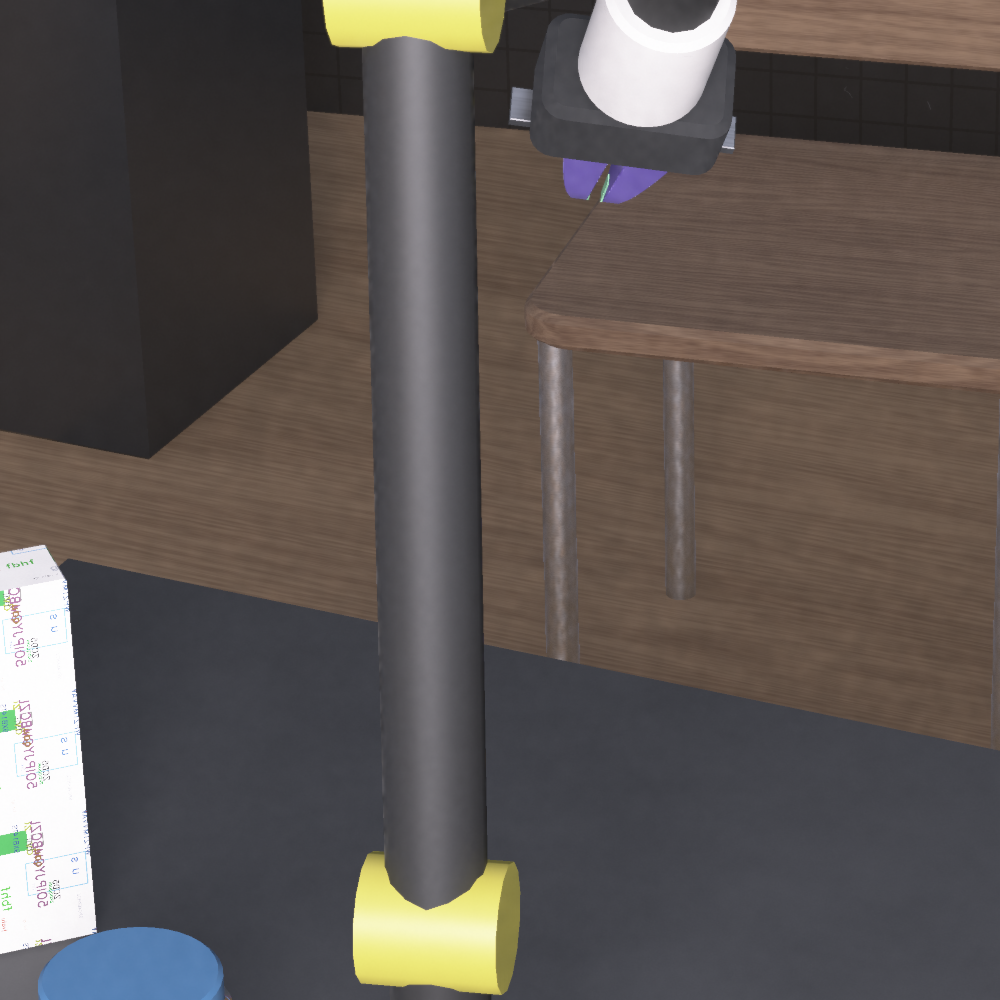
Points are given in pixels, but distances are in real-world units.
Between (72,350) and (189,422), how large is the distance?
15.3 cm

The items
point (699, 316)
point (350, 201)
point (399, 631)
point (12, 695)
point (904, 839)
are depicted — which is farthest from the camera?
point (350, 201)

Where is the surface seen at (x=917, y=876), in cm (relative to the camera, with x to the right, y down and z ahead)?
(20.1, 18.1, 203.1)

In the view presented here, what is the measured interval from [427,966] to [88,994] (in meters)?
0.174

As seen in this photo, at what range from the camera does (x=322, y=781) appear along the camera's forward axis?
212.7 centimetres

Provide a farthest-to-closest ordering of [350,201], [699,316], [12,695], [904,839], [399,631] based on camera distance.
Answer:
[350,201] > [699,316] > [904,839] > [12,695] > [399,631]

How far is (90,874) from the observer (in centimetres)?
199.1

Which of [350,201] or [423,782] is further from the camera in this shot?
[350,201]

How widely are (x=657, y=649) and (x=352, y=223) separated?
1.053 meters

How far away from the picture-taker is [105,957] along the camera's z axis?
1.777 metres

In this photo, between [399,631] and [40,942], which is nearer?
[399,631]

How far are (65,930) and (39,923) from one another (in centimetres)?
1.4

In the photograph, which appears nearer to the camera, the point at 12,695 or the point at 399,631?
the point at 399,631

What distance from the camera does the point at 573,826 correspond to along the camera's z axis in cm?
208.1

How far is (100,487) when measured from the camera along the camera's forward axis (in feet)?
13.699

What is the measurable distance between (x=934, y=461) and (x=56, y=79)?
3.078ft

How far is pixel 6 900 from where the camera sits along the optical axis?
198.1 cm

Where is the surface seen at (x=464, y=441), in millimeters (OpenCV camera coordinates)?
(-13, -22, 1582)

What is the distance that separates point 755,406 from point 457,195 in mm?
2766

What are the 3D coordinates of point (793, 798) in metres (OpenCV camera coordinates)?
(0.146, 0.148, 2.099)

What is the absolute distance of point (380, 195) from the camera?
1546 mm

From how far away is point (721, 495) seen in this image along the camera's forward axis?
13.518 feet

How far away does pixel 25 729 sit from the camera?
194.5 centimetres
